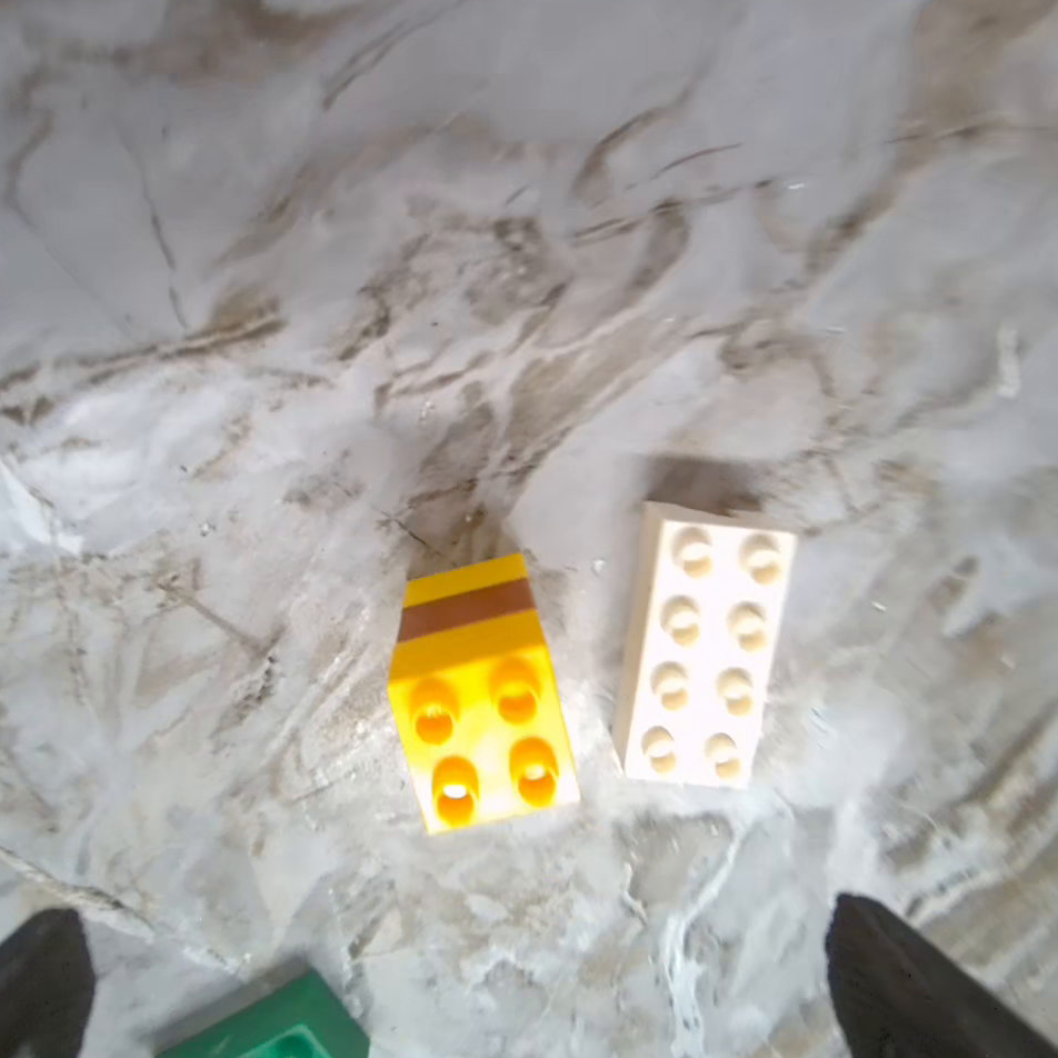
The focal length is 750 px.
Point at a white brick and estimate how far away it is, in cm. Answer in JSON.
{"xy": [708, 646], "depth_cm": 18.2}
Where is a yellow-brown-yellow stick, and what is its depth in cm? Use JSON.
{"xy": [486, 692], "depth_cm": 14.5}
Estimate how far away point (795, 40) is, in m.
0.169
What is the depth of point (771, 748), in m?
0.210
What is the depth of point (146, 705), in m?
0.209
